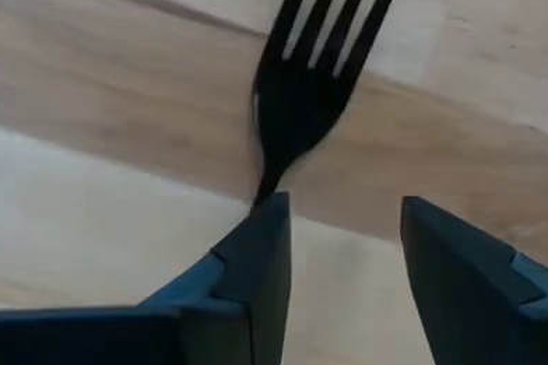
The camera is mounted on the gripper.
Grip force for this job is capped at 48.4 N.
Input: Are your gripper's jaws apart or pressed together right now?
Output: Apart, with a gap between
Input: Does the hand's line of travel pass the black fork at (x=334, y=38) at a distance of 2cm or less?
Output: no
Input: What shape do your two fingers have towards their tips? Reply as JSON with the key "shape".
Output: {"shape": "tapered"}
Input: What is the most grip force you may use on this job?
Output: I may use at most 48.4 N of grip force.
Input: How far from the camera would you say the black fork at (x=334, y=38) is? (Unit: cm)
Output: I'd say 11.1cm.
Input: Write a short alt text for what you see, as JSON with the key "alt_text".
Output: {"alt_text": "A black fork on a wooden surface, seen from above with two dark gripper fingers in the foreground"}
